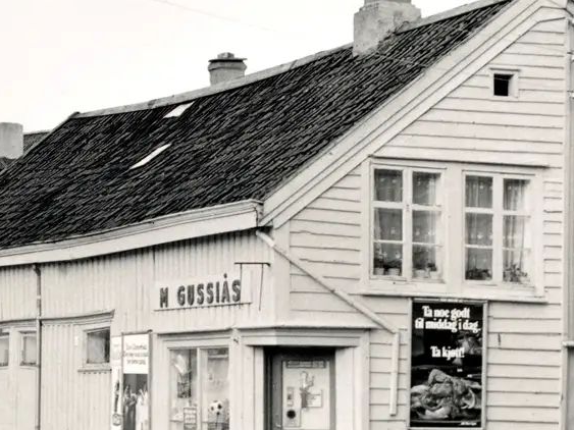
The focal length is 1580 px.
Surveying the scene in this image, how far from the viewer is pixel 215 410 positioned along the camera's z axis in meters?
21.6

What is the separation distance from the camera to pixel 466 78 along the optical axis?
21448mm

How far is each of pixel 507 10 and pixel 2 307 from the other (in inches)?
443

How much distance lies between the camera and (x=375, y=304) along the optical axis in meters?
20.9

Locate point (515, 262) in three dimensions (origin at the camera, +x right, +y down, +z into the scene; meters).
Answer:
(3.10, 0.65, 21.70)

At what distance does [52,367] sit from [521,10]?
32.3ft

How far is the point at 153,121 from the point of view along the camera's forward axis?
29.5 meters

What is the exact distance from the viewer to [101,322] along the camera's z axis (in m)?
24.8

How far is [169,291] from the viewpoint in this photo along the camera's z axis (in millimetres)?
22665

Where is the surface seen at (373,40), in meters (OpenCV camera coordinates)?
(1.33, -2.69, 24.62)

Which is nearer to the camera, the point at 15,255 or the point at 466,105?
the point at 466,105

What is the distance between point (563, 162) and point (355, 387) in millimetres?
4264

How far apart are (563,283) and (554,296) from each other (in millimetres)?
210

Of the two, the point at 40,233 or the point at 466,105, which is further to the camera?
the point at 40,233

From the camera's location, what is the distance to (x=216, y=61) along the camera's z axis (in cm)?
3326

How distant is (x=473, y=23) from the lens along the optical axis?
22197mm

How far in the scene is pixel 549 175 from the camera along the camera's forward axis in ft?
71.4

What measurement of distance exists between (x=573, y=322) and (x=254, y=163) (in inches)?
194

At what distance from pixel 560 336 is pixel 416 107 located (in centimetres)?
369

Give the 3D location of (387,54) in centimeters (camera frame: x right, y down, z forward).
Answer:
(149, -238, 2371)
